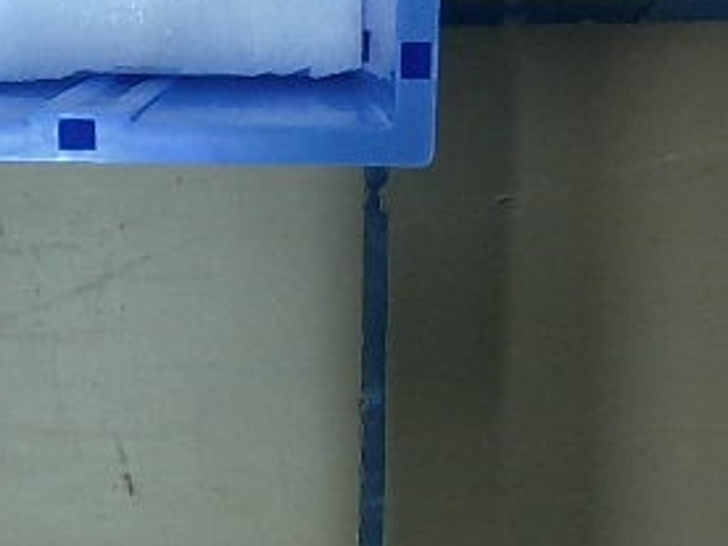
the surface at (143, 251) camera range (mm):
488
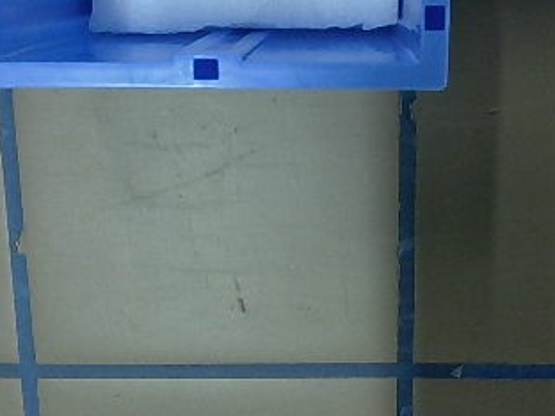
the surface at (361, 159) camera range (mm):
491
